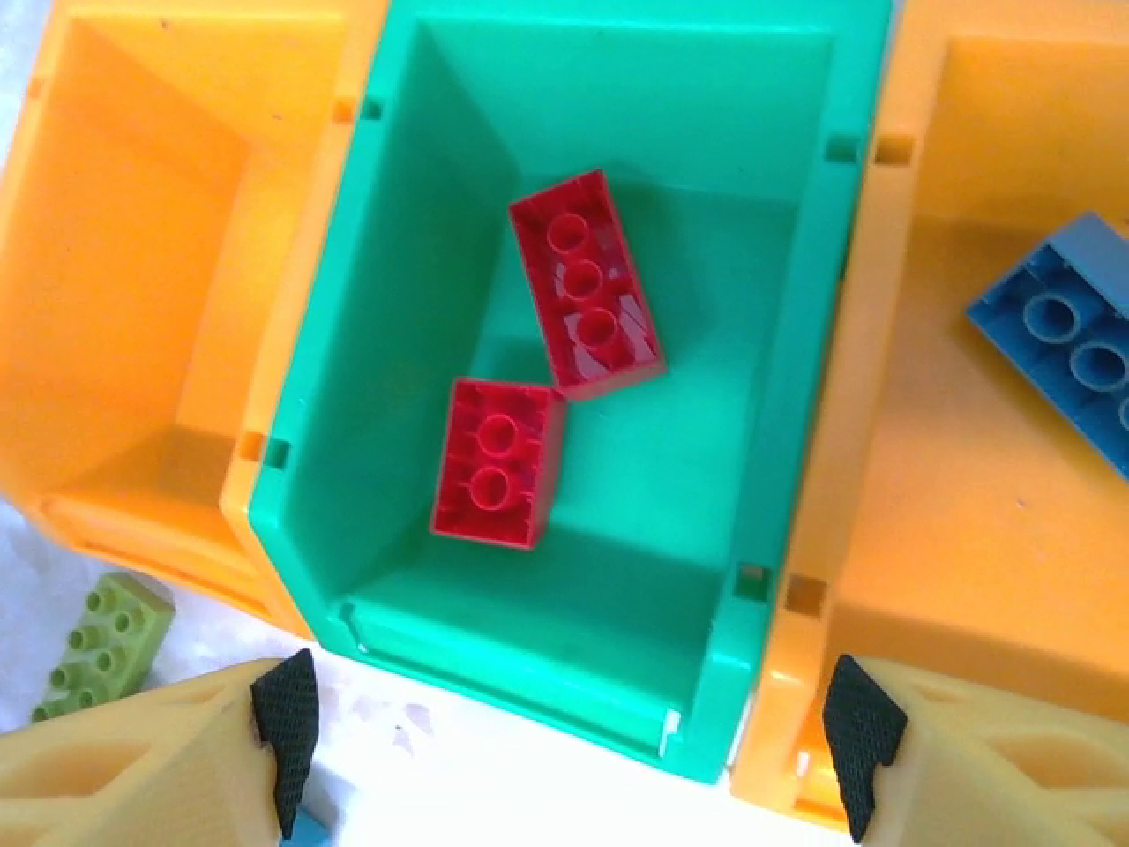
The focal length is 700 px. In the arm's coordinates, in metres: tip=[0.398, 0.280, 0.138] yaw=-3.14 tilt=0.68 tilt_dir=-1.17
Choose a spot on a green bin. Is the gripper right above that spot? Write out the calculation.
Green bin: pixel (530, 662)
Where the gripper would land: (688, 613)
Offset right in the picture ≈ -0.036 m
Offset up in the picture ≈ -0.009 m
Picture right, in the arm's axes = (cos(yaw), sin(yaw)) = (cos(-3.14), sin(-3.14)) = (-1.000, -0.002)
Picture up, in the arm's axes = (-sin(yaw), cos(yaw)) = (0.002, -1.000)
Move = offset right × picture right + offset up × picture up = -0.036 × (-1.000, -0.002) + (-0.009) × (0.002, -1.000) = (0.036, 0.009) m
Goal = tip + move = (0.398, 0.280) + (0.036, 0.009) = (0.434, 0.289) m
Distance to move = √(0.036² + 0.009²) = 0.037 m
Lined up (within 0.02 m)? 0.037 ≥ 0.02, so no
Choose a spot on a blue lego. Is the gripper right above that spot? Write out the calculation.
Blue lego: pixel (1068, 336)
Where the gripper would land: (688, 613)
Offset right in the picture ≈ 0.099 m
Offset up in the picture ≈ 0.071 m
Picture right, in the arm's axes = (cos(yaw), sin(yaw)) = (cos(-3.14), sin(-3.14)) = (-1.000, -0.002)
Picture up, in the arm's axes = (-sin(yaw), cos(yaw)) = (0.002, -1.000)
Move = offset right × picture right + offset up × picture up = 0.099 × (-1.000, -0.002) + 0.071 × (0.002, -1.000) = (-0.099, -0.071) m
Goal = tip + move = (0.398, 0.280) + (-0.099, -0.071) = (0.299, 0.209) m
Distance to move = √((-0.099)² + (-0.071)²) = 0.122 m
Lined up (within 0.02 m)? 0.122 ≥ 0.02, so no
